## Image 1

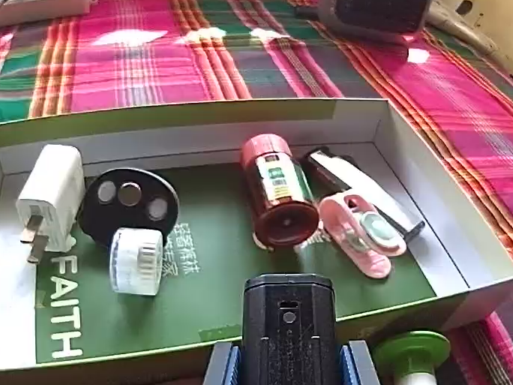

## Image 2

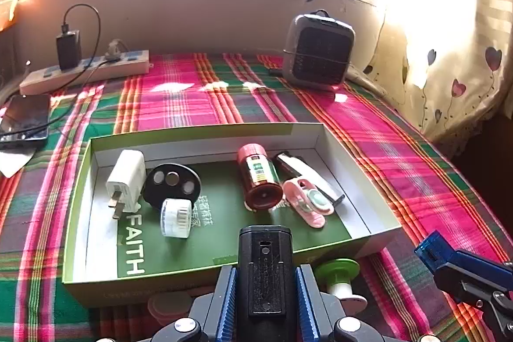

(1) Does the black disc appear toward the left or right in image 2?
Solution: Left
